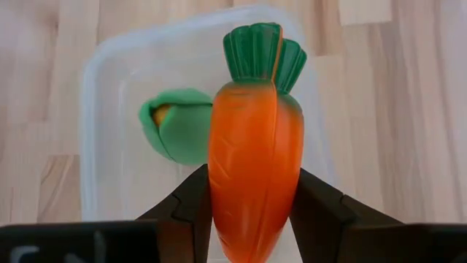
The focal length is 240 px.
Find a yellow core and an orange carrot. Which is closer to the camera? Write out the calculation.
Yellow core: pixel (161, 112), depth ~ 11.9 cm
Orange carrot: pixel (257, 117), depth ~ 7.6 cm
Depths: 7.6 < 11.9
Closer to the camera: orange carrot
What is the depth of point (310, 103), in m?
0.195
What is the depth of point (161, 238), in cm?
4.0
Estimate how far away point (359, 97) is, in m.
0.190
